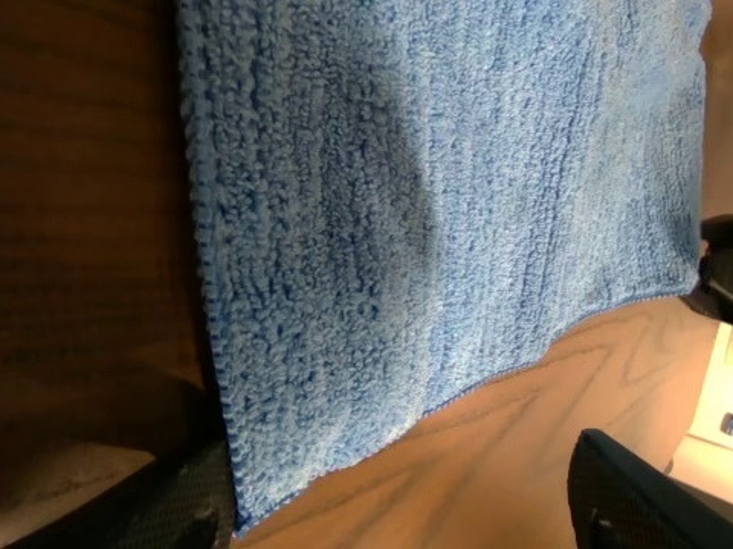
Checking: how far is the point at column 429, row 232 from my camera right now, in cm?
Estimated at 11.5 cm.
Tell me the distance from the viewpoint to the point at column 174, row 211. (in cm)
Roughly 8.1 cm from the viewpoint.
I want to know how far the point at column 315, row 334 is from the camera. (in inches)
Roughly 3.8 in from the viewpoint.
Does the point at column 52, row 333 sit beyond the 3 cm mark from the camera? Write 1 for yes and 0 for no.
1
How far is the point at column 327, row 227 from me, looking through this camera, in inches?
I'd estimate 3.7 in.
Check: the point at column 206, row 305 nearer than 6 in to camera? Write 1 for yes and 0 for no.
1
